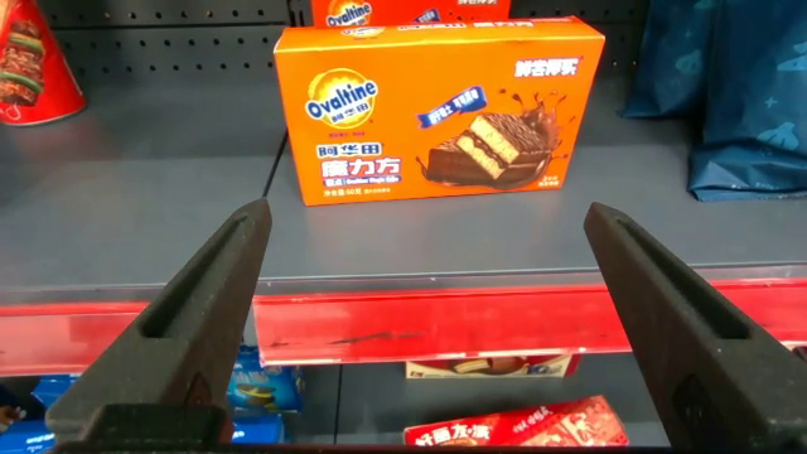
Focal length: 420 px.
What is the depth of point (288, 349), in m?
0.230
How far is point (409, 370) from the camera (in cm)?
62.4
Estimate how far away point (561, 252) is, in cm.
23.8
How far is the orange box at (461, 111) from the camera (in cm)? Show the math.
Actual size ≈ 17.5 cm
Endpoints: (285, 117), (585, 107)
Apparent size = √((585 - 285)² + (117 - 107)²) = 300 px
Distance = focal length × actual size / apparent size = 420 × 17.5 / 300 = 24.5 cm
